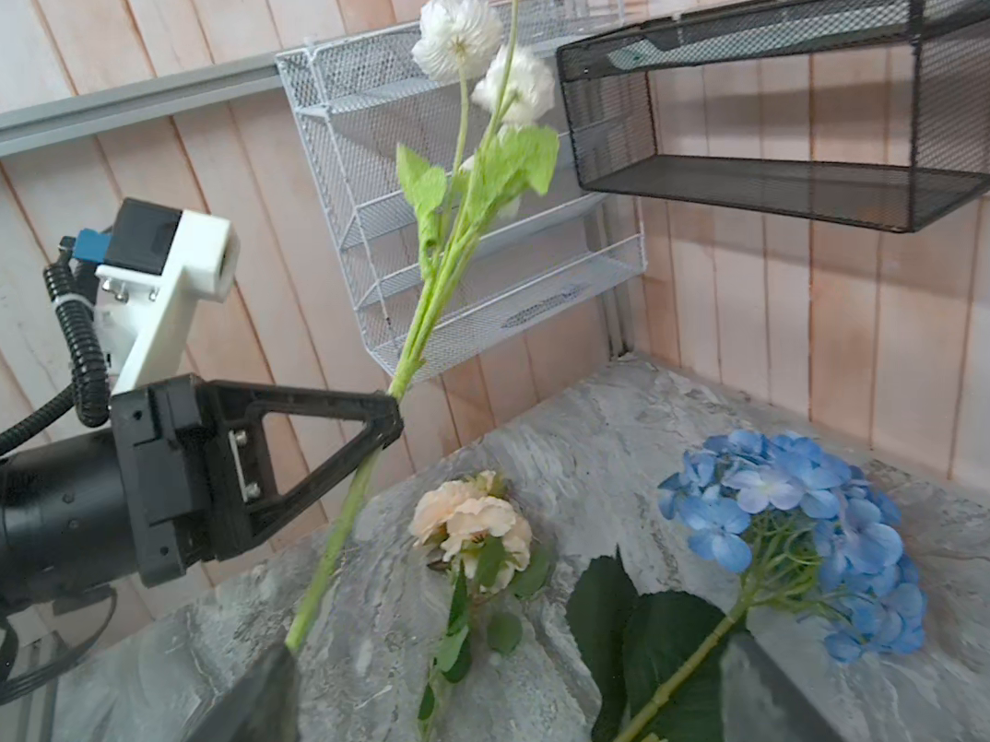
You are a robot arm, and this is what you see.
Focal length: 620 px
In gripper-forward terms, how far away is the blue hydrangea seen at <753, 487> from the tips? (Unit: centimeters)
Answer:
Approx. 24.0cm
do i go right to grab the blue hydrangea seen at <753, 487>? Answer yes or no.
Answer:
Yes
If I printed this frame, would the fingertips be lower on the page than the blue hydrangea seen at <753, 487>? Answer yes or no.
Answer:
Yes
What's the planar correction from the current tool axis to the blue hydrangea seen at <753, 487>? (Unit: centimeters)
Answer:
16.1cm right and 17.5cm down
